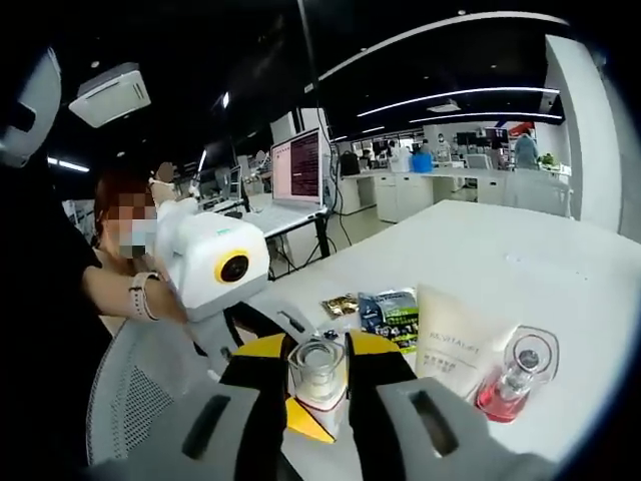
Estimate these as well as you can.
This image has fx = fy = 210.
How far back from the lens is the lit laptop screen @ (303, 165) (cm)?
roughly 61.4 centimeters

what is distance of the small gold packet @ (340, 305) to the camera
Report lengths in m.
roughly 0.390 meters

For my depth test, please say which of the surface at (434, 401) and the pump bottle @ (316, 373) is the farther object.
the pump bottle @ (316, 373)

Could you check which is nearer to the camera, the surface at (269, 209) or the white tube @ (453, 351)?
the white tube @ (453, 351)

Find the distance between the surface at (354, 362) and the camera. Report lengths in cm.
roughly 7.7 centimeters

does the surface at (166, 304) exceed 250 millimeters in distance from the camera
no

